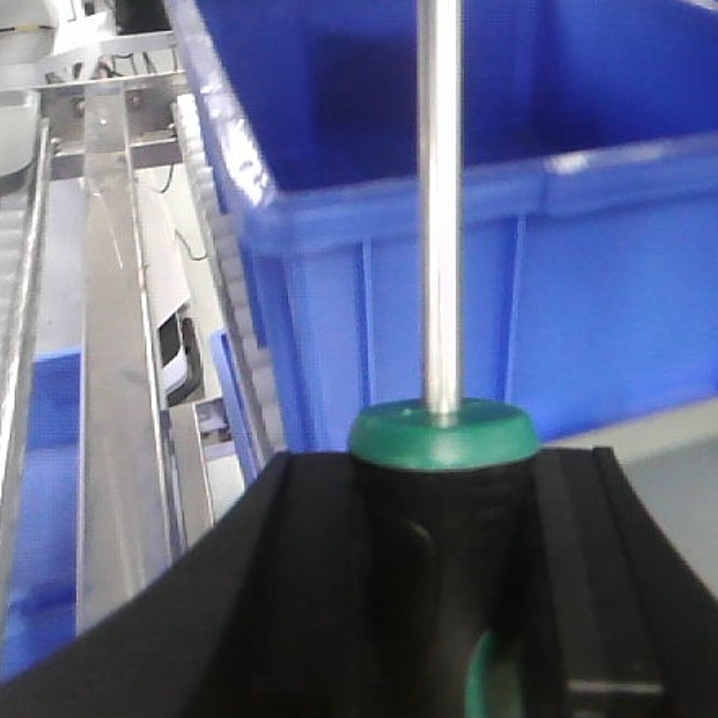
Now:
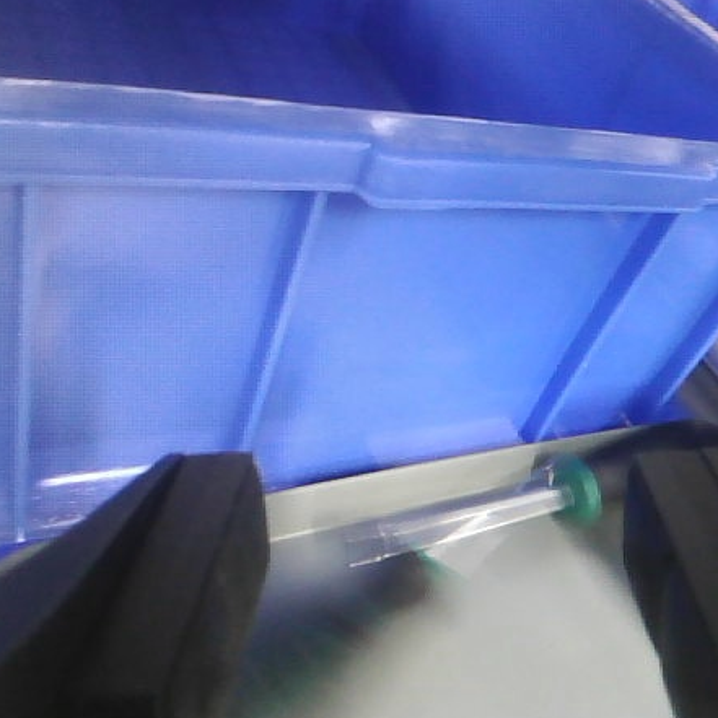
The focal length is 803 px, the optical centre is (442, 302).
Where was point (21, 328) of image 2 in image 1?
[365, 334]
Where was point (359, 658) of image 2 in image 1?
hidden
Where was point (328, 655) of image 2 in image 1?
hidden
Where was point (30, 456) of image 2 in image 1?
hidden
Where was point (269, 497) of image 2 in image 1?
hidden
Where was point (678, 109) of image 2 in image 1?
out of view
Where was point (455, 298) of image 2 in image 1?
[632, 276]
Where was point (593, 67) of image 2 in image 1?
out of view
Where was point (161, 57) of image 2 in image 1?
[388, 181]
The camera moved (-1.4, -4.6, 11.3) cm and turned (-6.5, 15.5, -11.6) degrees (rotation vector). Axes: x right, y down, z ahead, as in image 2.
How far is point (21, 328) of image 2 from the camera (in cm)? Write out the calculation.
Same point in image 1: (365, 334)
Lens distortion: small
Without the rotation = (365, 334) rotated by (6.5, -15.5, 11.6) degrees = (139, 202)
Shift in y = 202 − 328 = -126 px
Pixels from centre = 202 − 302 = -100 px
Depth = (focal length × move down − pixels from centre × move ahead) / shift = (803 × (-4.6) − (-100) × 11.3) / (-126) = (-3693.8 − (-1130)) / (-126) = -2563.8 / (-126) = 20.3 cm
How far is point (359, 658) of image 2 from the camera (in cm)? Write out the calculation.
Same point in image 1: hidden, so can't triangulate
Estimated depth ≈ 27.4 cm
